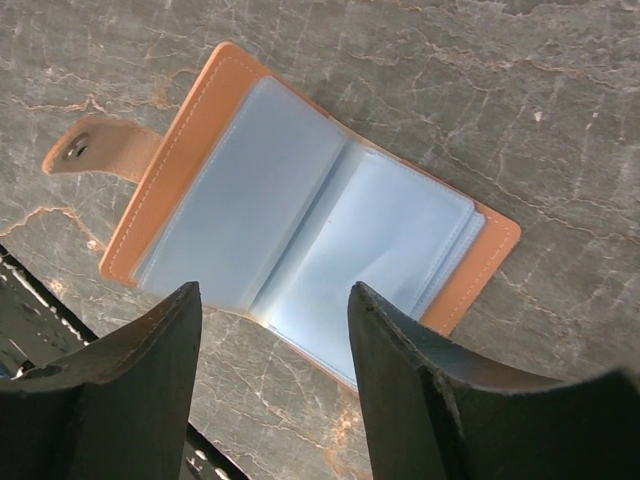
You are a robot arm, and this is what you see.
What is the depth value of point (7, 66)? Reply in plain English.
I'd say 24.5 cm.
How much extra depth does point (448, 181) have over point (635, 460)? Reply in plain English.
Looks like 16.0 cm.
Roughly how far is point (448, 181) from point (539, 163) in the actual scene? Reply in plain English.
The distance is about 3.6 cm.
How far is point (539, 163) from me, looking through this camera? Reply in plain English.
Close to 18.9 cm.
Would you say point (631, 271) or point (421, 351) is farther from the camera? Reply in plain English.
Point (631, 271) is the farther one.
How far from point (631, 271) is point (421, 351)? Reply in plain English.
Around 14.2 cm.
Depth of point (40, 275) from the viewer? Reply in plain English.
It's about 24.9 cm away.
